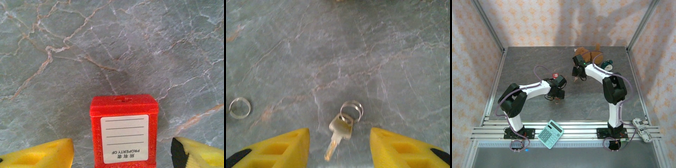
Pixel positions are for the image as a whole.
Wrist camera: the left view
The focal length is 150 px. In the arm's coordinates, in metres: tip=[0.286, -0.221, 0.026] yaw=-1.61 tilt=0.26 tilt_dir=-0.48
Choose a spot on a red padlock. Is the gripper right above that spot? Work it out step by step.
Red padlock: at (124, 133)
Where the gripper would land: (120, 145)
Gap right in the image: about 0.002 m
Gap up in the image: about 0.012 m
Image right, in the arm's axes = (cos(yaw), sin(yaw)) = (cos(-1.61), sin(-1.61)) = (-0.039, -0.999)
Image up, in the arm's axes = (-sin(yaw), cos(yaw)) = (0.999, -0.039)
Move = gap right * image right + gap up * image up = 0.002 * (-0.039, -0.999) + 0.012 * (0.999, -0.039) = (0.012, -0.002) m
Target = tip + move = (0.286, -0.221) + (0.012, -0.002) = (0.298, -0.223) m
Length of the move = sqrt(0.012^2 + (-0.002)^2) = 0.012 m
Lined up (within 0.02 m)? 0.012 < 0.02, so yes
